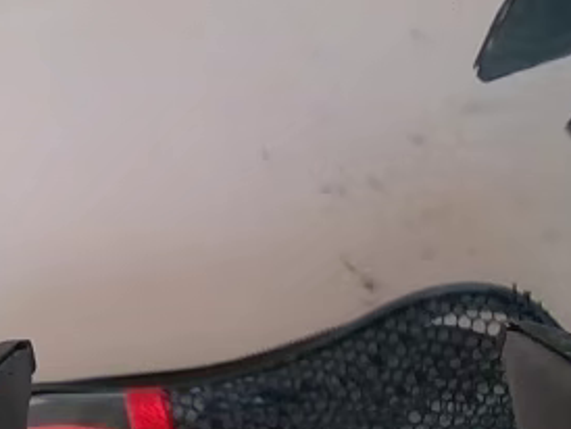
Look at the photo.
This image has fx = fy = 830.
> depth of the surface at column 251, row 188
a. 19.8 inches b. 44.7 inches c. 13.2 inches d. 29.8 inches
c.
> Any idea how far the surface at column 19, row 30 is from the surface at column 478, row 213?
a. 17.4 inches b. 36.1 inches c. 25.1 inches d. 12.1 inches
d.
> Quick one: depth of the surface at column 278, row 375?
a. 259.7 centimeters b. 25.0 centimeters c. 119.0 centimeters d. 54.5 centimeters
b.
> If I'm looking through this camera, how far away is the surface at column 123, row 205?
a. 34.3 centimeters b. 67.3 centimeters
a.
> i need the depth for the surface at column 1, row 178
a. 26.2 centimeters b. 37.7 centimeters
b.
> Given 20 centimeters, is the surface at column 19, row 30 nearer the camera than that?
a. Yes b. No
b.
